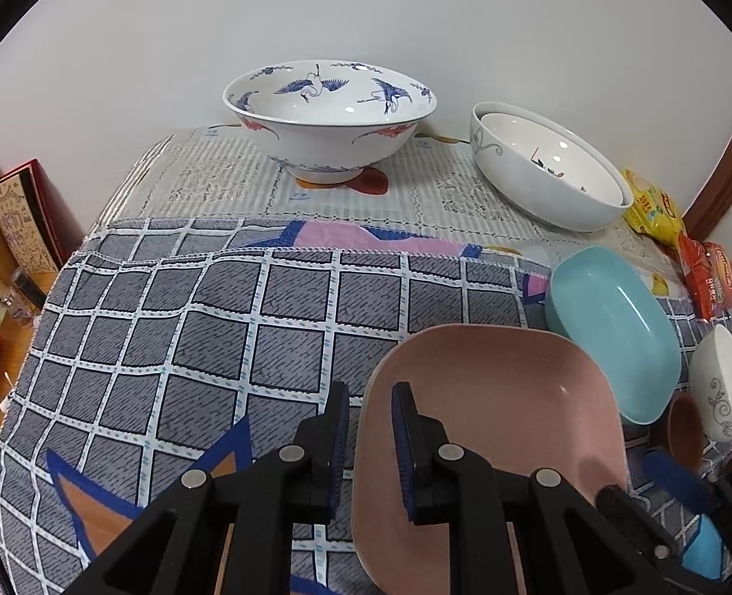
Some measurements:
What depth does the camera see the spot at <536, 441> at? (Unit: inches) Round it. 6 inches.
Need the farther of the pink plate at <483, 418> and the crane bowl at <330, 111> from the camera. The crane bowl.
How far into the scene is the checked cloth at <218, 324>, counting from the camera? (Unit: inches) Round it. 6 inches.
